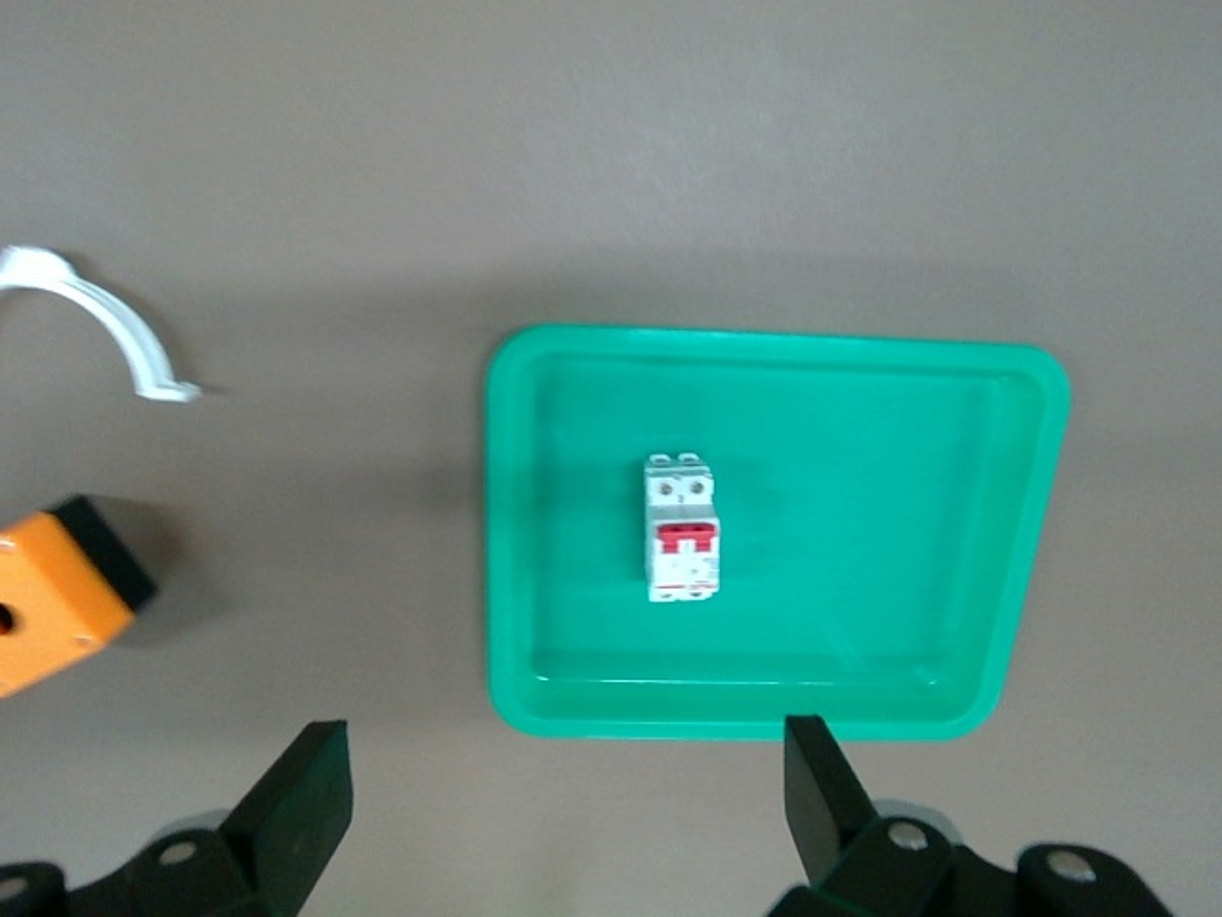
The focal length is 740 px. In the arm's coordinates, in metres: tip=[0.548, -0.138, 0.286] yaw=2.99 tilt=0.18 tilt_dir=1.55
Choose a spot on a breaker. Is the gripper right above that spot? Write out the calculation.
Breaker: at (680, 516)
Going straight down, the gripper lands at: (579, 421)
Offset right in the picture: about 0.054 m
Offset up in the picture: about -0.039 m
Picture right, in the arm's axes = (cos(yaw), sin(yaw)) = (cos(2.99), sin(2.99)) = (-0.989, 0.151)
Picture up, in the arm's axes = (-sin(yaw), cos(yaw)) = (-0.151, -0.989)
Move = offset right * picture right + offset up * picture up = 0.054 * (-0.989, 0.151) + (-0.039) * (-0.151, -0.989) = (-0.048, 0.047) m
Target = tip + move = (0.548, -0.138) + (-0.048, 0.047) = (0.500, -0.091) m
Distance to move = sqrt((-0.048)^2 + 0.047^2) = 0.067 m
Lined up (within 0.02 m)? 0.067 >= 0.02, so no
